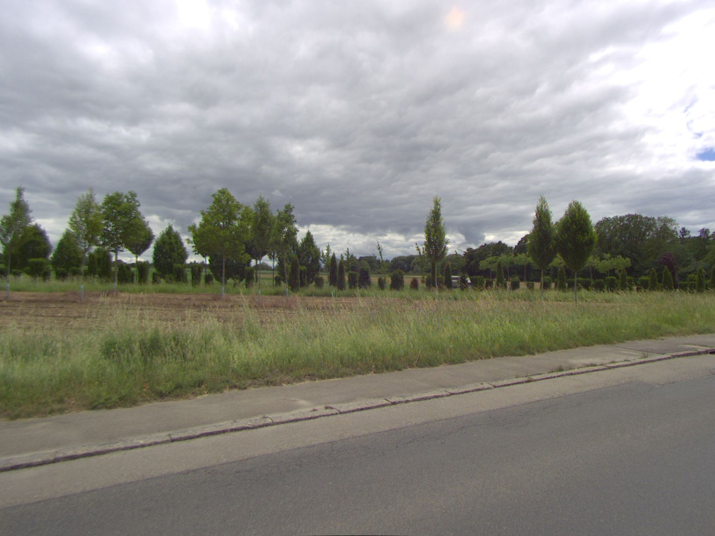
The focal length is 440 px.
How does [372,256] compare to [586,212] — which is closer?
[586,212]

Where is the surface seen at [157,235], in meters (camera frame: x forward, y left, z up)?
(40.32, 18.31, 2.86)

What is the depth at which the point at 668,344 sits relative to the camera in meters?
9.41

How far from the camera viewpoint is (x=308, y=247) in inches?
1608

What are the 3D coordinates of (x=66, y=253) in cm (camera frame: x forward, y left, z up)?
(4080, 2682, 127)

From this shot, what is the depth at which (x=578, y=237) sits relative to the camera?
22.2 m

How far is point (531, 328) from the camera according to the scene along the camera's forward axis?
955 centimetres

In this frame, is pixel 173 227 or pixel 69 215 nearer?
pixel 69 215

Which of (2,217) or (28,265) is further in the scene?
(28,265)

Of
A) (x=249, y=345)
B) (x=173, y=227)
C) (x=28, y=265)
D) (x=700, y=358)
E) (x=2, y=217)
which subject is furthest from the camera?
(x=173, y=227)

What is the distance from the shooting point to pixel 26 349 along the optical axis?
6.90 metres

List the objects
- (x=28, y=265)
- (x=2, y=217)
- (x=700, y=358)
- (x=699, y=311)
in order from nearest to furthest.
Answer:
1. (x=700, y=358)
2. (x=699, y=311)
3. (x=2, y=217)
4. (x=28, y=265)

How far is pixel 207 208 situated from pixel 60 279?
70.8 feet

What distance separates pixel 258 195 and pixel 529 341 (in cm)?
1438

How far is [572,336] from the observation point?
32.0 ft

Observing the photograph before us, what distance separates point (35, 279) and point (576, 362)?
118 feet

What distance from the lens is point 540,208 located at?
22.7m

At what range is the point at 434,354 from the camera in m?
7.55

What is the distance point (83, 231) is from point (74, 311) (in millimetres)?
6672

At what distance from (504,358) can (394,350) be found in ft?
6.92

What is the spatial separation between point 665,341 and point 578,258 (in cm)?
1335

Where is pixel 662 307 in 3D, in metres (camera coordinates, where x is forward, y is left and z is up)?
(12.60, -8.79, -1.09)

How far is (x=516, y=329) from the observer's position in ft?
30.4
